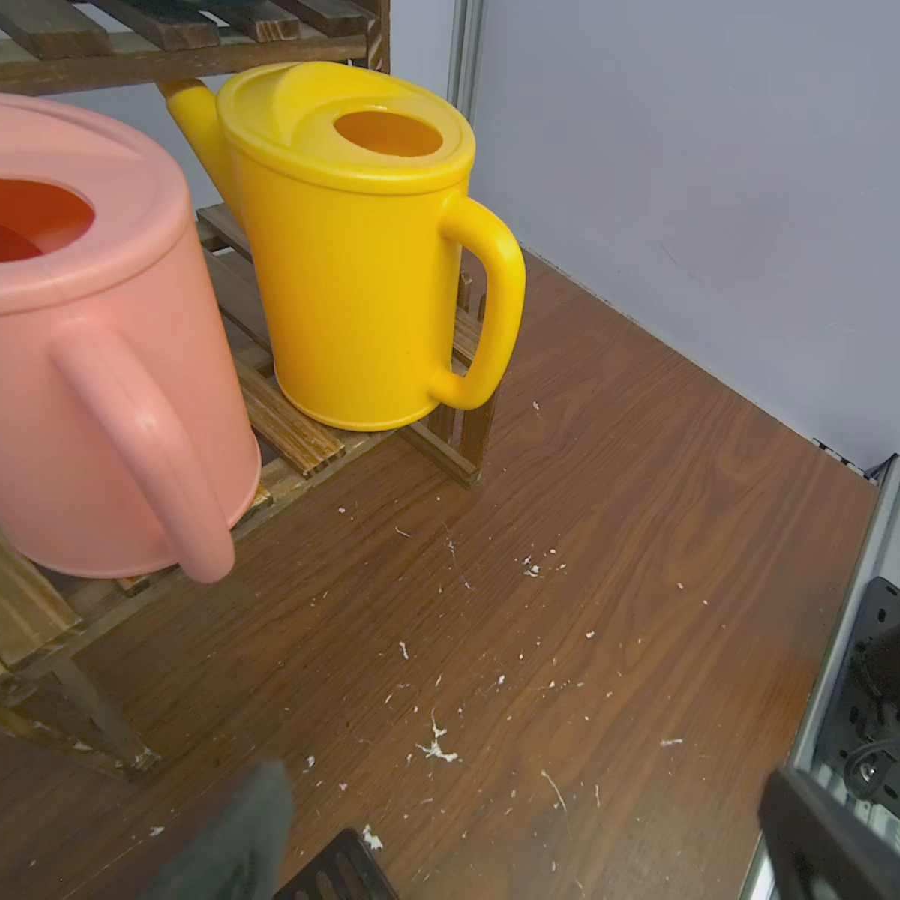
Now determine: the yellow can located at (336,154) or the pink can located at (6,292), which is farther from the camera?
yellow can
